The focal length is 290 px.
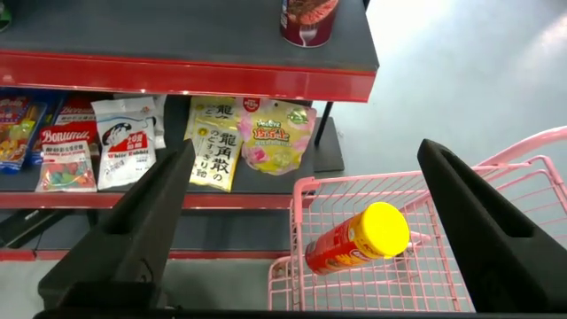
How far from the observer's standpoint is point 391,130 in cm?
155.2

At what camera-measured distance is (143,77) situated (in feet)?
1.09

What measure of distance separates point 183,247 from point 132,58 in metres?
0.84

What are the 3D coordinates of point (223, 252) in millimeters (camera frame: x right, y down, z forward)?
(-206, 315, 1030)

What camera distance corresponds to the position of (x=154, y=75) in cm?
33.3

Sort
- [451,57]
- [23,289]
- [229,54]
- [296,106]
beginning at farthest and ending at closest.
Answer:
[451,57], [23,289], [296,106], [229,54]

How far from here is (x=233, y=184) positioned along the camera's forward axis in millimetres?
710

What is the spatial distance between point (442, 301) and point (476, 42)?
177.1 centimetres

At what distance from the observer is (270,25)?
367 millimetres

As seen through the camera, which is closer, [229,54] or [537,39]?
[229,54]

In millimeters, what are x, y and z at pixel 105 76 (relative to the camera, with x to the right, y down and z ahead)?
(-202, -100, 330)

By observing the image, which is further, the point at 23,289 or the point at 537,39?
the point at 537,39

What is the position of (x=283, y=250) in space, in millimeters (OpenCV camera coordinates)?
(4, 310, 1033)

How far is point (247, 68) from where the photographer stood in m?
0.34

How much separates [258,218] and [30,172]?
0.66 meters

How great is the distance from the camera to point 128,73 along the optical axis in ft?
1.09

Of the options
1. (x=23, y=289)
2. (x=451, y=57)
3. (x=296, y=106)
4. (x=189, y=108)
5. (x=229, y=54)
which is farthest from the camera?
(x=451, y=57)

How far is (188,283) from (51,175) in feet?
2.00

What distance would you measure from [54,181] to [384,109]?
58.58 inches

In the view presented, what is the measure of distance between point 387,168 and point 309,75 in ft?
3.97

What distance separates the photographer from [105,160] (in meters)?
0.68

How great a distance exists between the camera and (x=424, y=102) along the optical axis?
5.460 feet

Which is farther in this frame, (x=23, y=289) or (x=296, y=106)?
(x=23, y=289)
